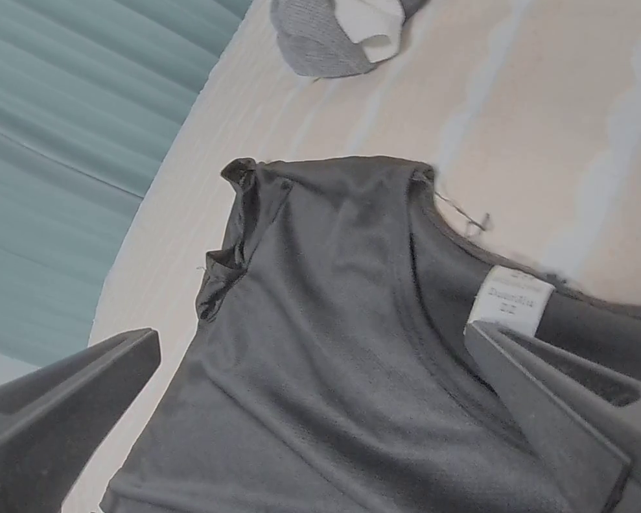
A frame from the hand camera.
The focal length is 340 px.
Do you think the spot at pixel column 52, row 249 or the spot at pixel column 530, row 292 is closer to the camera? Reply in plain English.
Out of the spot at pixel column 52, row 249 and the spot at pixel column 530, row 292, closest to the camera is the spot at pixel column 530, row 292.

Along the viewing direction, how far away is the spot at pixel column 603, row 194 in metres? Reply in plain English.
From where the picture was taken, the spot at pixel column 603, row 194 is about 0.10 m away.

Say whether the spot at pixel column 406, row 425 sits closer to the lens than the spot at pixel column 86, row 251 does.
Yes

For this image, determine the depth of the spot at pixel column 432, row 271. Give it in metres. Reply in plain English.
The distance between the lens and the spot at pixel column 432, row 271 is 0.14 m.

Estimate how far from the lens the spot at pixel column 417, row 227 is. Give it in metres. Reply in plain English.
The spot at pixel column 417, row 227 lies at roughly 0.15 m from the camera.

